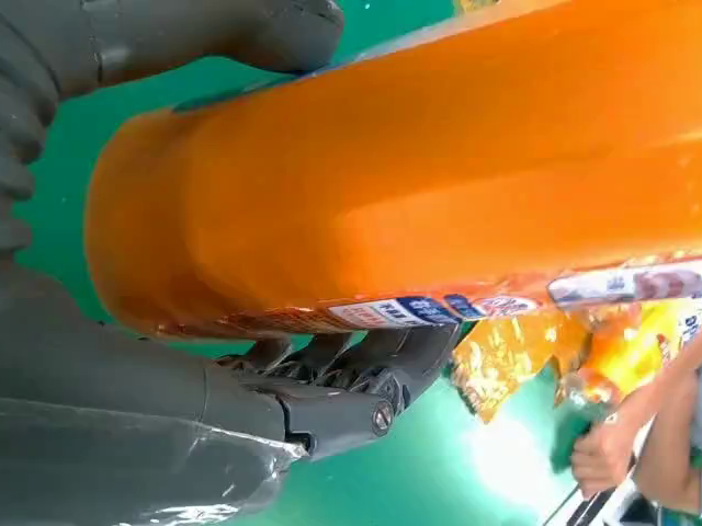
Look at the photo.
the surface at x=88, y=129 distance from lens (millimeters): 208
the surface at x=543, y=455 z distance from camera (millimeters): 606
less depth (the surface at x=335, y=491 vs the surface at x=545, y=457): surface at x=335, y=491
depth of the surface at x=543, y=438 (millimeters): 588
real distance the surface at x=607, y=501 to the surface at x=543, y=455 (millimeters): 342
